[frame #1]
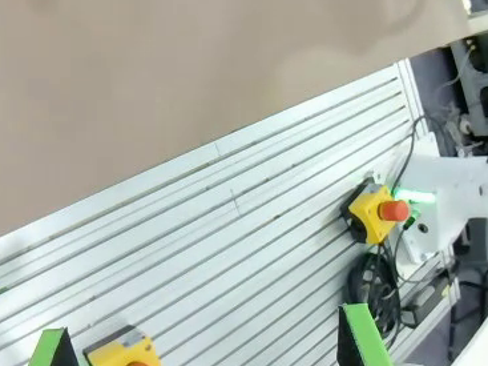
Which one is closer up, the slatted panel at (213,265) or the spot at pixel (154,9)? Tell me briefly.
the spot at pixel (154,9)
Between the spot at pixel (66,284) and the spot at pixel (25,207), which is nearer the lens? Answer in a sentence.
The spot at pixel (25,207) is the nearer one.
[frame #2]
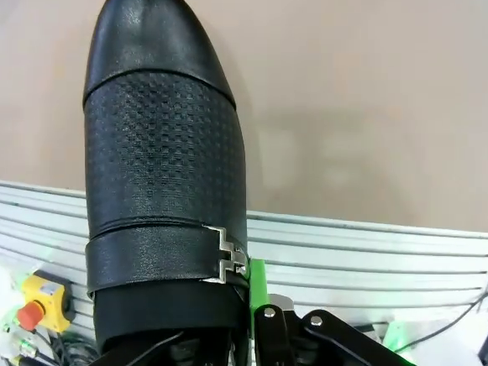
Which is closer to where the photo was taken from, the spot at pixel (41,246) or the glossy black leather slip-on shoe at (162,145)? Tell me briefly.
The glossy black leather slip-on shoe at (162,145), I think.
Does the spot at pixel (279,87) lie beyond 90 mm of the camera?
yes
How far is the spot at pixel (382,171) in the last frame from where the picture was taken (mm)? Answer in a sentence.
Its depth is about 229 mm.
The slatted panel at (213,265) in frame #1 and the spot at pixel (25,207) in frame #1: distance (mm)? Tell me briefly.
Around 333 mm, point to point.
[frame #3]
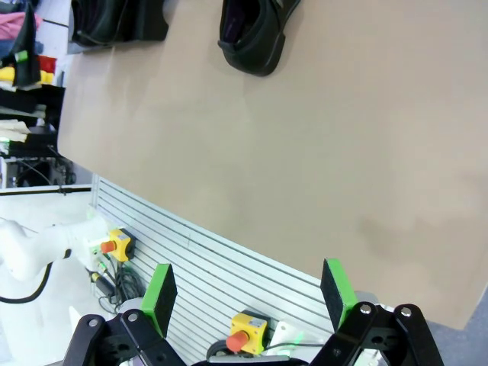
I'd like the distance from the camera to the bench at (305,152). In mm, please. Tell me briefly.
About 387 mm.
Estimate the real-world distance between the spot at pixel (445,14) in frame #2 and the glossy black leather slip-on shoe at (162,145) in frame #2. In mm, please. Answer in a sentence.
It's about 261 mm.
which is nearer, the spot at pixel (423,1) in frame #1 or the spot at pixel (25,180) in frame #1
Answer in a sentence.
The spot at pixel (25,180) in frame #1 is closest.
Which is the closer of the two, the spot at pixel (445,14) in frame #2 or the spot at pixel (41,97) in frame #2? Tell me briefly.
The spot at pixel (445,14) in frame #2, I think.
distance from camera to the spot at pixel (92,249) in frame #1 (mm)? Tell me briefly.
Depth: 568 mm.
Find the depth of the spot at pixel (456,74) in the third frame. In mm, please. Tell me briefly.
Somewhere near 265 mm.
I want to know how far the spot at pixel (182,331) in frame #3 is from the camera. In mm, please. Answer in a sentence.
It's roughly 744 mm from the lens.
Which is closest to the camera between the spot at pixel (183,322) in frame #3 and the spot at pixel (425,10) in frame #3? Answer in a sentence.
The closer one is the spot at pixel (425,10) in frame #3.
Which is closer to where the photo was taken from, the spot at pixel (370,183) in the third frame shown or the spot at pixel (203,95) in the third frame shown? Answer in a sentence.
I'd say the spot at pixel (370,183) in the third frame shown.
